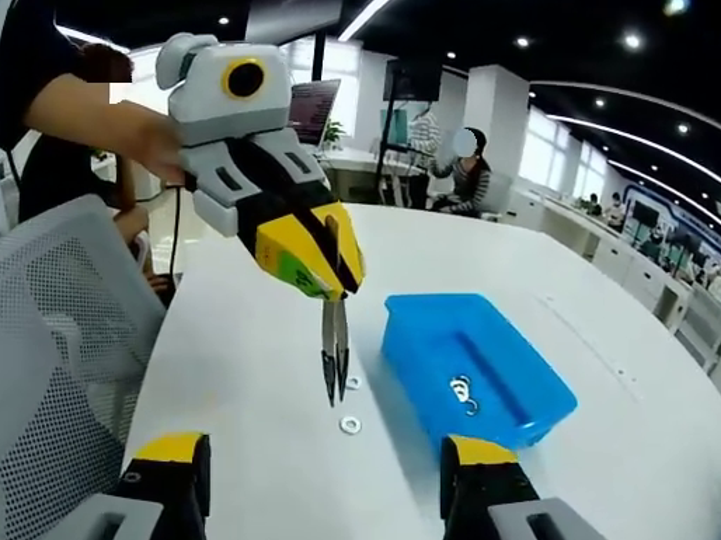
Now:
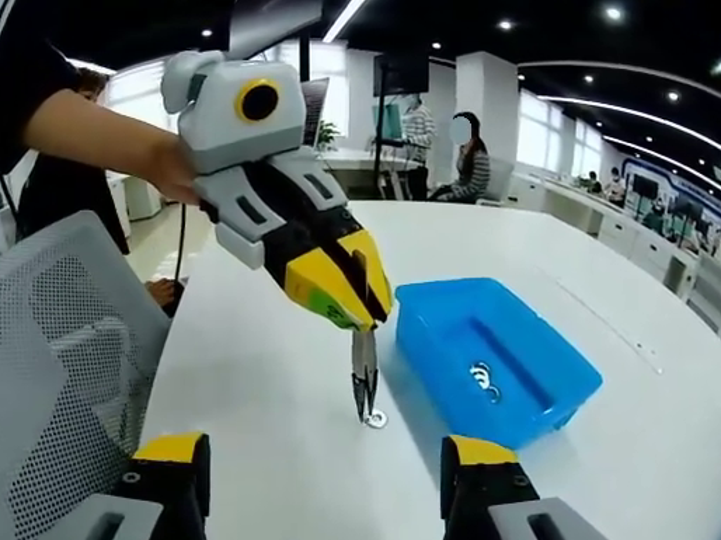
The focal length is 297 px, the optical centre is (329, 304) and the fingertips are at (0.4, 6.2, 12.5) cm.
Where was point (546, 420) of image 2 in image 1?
[520, 435]
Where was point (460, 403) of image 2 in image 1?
[439, 413]
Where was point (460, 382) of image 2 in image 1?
[440, 393]
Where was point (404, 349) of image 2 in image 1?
[389, 358]
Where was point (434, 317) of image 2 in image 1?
[421, 328]
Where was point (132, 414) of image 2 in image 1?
[123, 399]
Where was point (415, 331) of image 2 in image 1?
[402, 340]
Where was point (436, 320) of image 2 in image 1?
[423, 331]
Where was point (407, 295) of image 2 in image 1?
[397, 305]
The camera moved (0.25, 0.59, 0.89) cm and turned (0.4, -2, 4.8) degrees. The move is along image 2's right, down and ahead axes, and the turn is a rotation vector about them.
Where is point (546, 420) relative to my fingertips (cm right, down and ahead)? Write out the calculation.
Match in image 1: (520, 435)
Lens distortion: too large to triangulate
Estimated depth ≈ 13.1 cm
Right of the camera ≈ 12.8 cm
Down from the camera ≈ 6.8 cm
Offset = (right, down, depth) − fingertips = (12.8, 6.8, 13.1) − (0.4, 6.2, 12.5) = (12.4, 0.6, 0.6) cm
Between the fingers? no
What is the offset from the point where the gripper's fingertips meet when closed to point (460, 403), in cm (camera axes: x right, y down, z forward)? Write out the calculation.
Match in image 1: (439, 413)
Lens distortion: too large to triangulate
Estimated depth ≈ 17.8 cm
Right of the camera ≈ 8.8 cm
Down from the camera ≈ 6.6 cm
Offset = (right, down, depth) − fingertips = (8.8, 6.6, 17.8) − (0.4, 6.2, 12.5) = (8.4, 0.4, 5.3) cm
Between the fingers? no
